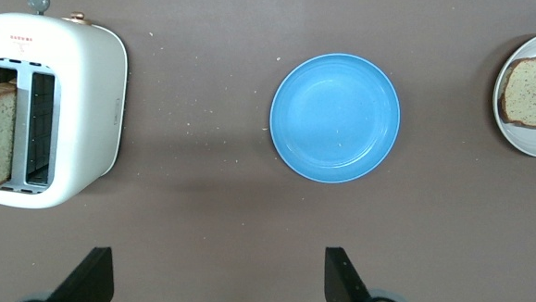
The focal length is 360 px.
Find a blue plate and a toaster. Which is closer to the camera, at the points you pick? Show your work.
Blue plate: pixel (335, 110), depth ≈ 55.8 cm
Toaster: pixel (66, 63), depth ≈ 38.9 cm
Depths: 38.9 < 55.8
Answer: toaster
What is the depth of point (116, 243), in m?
0.59
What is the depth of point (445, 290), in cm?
61.4
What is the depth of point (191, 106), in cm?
56.0
